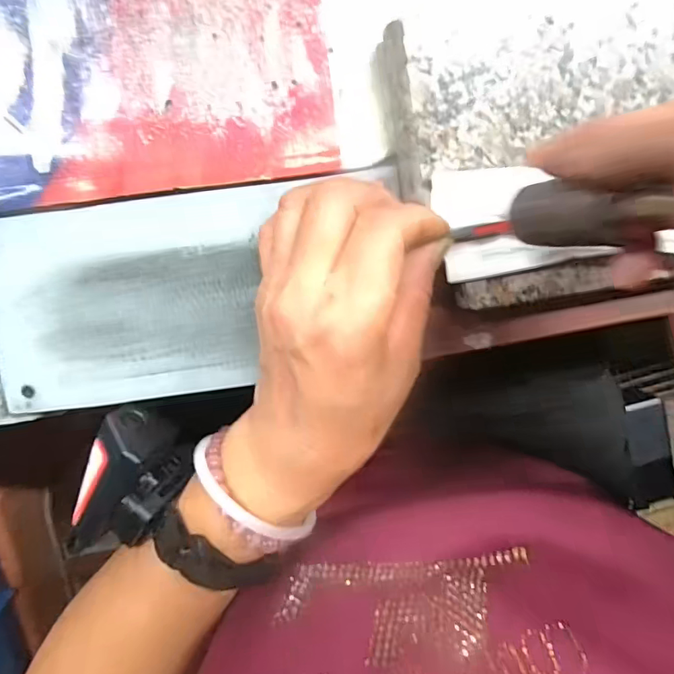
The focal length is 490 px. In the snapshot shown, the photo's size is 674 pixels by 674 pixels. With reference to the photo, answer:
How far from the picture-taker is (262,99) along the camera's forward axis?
219 millimetres

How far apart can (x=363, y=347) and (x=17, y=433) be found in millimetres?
457

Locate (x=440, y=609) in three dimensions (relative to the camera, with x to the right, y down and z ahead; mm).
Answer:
(47, 124, 236)

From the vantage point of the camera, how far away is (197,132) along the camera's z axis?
0.217 m

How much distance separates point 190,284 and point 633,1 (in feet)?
0.763

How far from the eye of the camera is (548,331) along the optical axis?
0.808 feet

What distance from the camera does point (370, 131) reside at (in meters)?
0.227

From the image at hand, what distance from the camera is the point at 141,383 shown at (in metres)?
0.231

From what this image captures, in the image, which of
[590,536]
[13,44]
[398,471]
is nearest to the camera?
[13,44]

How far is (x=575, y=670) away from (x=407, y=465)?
136mm

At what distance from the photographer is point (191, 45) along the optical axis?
211mm

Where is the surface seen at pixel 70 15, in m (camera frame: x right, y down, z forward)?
(-0.121, -0.146, 0.206)

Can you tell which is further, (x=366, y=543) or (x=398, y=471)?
(x=398, y=471)

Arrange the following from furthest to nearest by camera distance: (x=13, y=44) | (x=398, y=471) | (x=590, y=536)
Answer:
(x=398, y=471), (x=590, y=536), (x=13, y=44)

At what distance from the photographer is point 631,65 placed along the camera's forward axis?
0.211 meters

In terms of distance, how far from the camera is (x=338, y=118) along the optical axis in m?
0.224

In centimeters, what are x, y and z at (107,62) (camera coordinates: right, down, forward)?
(-10.5, -12.6, 21.0)

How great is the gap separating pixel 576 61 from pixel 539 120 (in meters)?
0.030

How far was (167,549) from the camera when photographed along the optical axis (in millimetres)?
227

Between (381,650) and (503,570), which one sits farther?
(503,570)

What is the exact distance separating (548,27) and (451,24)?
4.2 cm

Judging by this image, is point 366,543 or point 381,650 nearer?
point 381,650

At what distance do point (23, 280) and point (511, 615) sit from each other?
0.264 metres
